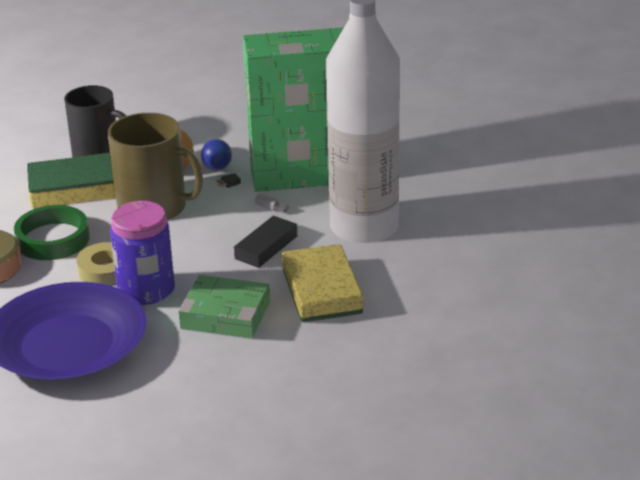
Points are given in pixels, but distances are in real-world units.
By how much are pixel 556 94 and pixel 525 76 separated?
0.233ft

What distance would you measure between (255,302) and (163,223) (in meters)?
0.14

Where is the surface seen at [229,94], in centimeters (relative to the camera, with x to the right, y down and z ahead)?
(-13.5, -21.7, 214.6)

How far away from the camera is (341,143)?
1737 mm

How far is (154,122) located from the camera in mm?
1871

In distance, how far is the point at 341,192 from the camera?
5.830 feet

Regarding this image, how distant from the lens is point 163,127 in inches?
73.65

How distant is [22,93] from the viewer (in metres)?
2.16

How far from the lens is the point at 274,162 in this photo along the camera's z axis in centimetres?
189.1

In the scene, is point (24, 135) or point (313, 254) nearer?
point (313, 254)

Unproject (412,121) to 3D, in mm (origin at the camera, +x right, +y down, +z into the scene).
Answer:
(133, -170, 2064)

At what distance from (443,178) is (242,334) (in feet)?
1.40

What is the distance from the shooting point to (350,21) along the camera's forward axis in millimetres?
1679

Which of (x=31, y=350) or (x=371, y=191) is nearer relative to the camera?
(x=31, y=350)

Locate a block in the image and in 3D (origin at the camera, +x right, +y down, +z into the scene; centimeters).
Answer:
(265, 241), at (-6.7, 0.2, 177.9)

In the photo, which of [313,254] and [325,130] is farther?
[325,130]

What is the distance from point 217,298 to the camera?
5.470 ft

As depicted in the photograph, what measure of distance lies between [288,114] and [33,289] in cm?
40.3
